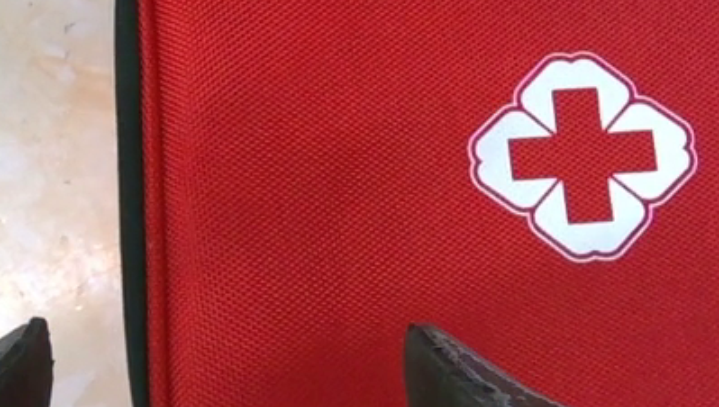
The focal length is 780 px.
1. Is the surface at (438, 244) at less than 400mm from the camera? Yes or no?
Yes
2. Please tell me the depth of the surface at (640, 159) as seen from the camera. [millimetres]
237mm
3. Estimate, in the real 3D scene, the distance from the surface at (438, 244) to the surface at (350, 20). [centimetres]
6.8cm
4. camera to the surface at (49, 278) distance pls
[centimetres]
28.4cm
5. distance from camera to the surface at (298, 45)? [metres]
0.220m
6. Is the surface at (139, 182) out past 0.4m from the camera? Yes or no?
No
